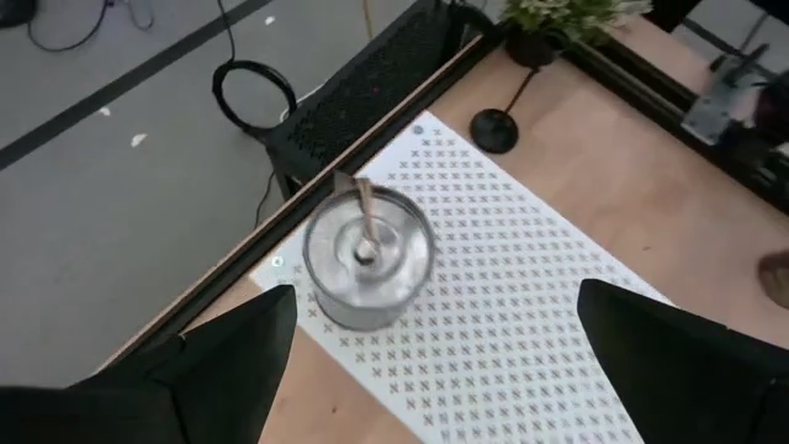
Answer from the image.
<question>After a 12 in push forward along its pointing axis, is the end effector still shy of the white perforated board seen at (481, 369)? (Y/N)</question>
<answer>N</answer>
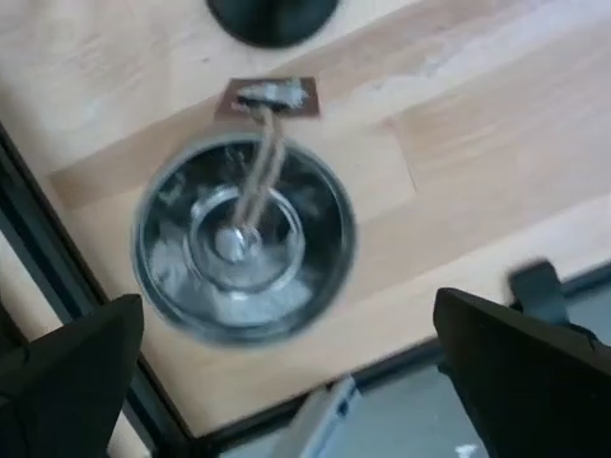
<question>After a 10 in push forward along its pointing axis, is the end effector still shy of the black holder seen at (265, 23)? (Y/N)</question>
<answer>N</answer>
